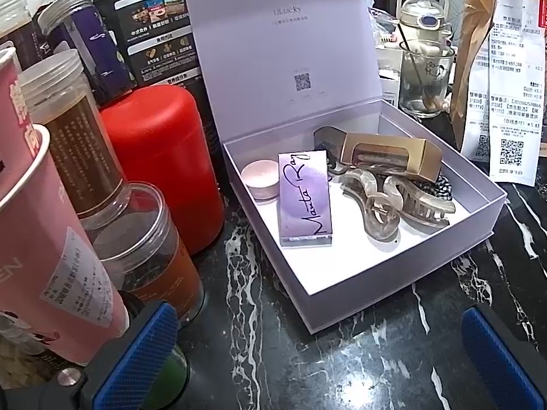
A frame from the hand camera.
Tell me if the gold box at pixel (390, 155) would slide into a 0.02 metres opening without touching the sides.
no
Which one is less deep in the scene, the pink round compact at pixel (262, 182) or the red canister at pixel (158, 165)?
Should be the red canister.
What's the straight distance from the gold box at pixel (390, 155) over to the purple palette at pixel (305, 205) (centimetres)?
Straight line: 10.0 centimetres.
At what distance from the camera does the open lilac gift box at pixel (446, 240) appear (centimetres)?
Looks like 28.8 centimetres.
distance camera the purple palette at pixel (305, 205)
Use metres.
That's 0.338 metres.
